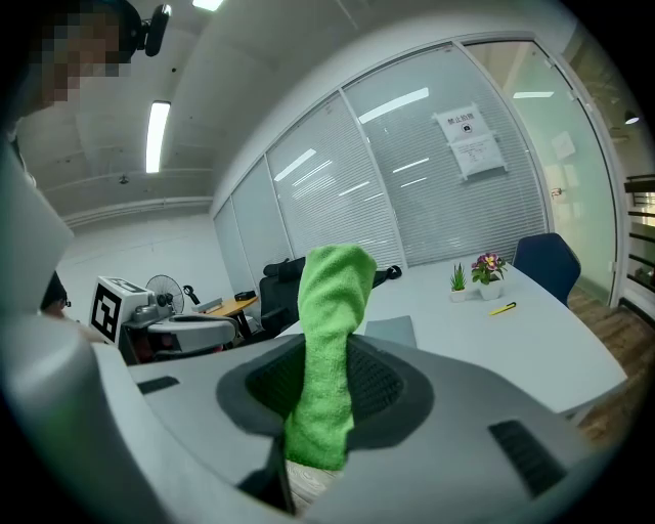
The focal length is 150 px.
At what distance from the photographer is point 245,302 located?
1569 millimetres

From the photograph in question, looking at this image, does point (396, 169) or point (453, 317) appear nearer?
point (453, 317)

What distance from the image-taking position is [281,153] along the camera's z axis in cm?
144.0

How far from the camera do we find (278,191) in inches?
62.02

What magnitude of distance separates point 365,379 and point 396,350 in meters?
0.025

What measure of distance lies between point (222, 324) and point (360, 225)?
115.2cm

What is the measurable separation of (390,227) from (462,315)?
802 millimetres

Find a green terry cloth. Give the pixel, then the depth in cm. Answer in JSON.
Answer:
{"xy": [331, 329], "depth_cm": 9.8}

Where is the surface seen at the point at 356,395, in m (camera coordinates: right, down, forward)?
(0.020, 0.091, 0.082)

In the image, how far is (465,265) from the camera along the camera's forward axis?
0.688 meters

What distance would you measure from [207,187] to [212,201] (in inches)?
18.28

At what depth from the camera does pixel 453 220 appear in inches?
32.15

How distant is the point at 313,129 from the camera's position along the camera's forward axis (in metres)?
1.180

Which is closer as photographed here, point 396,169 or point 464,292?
point 464,292

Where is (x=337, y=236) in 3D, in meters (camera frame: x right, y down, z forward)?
(0.088, -0.194, 1.315)

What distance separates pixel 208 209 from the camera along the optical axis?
2.825m

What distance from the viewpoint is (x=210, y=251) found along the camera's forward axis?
9.089 ft

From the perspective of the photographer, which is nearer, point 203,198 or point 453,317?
point 453,317
